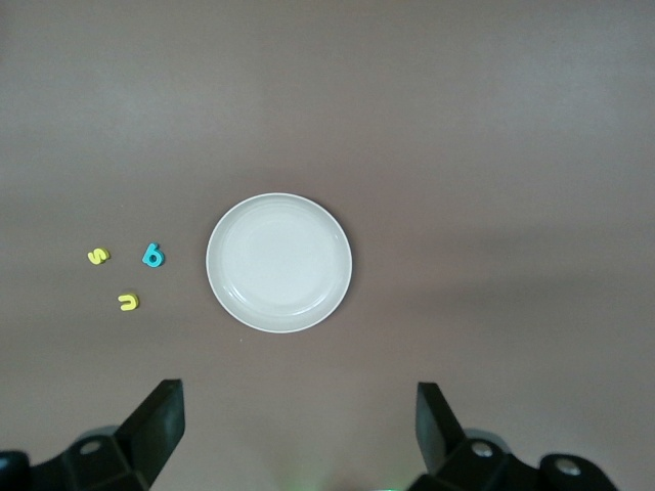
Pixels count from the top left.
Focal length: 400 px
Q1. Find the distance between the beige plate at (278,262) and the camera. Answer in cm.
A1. 56.0

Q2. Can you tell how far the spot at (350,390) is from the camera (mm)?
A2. 608

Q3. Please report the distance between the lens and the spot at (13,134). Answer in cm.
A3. 52.7

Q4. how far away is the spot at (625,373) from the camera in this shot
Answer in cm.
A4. 59.4

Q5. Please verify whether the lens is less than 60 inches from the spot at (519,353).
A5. yes

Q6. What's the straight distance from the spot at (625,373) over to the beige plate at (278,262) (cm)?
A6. 54.9

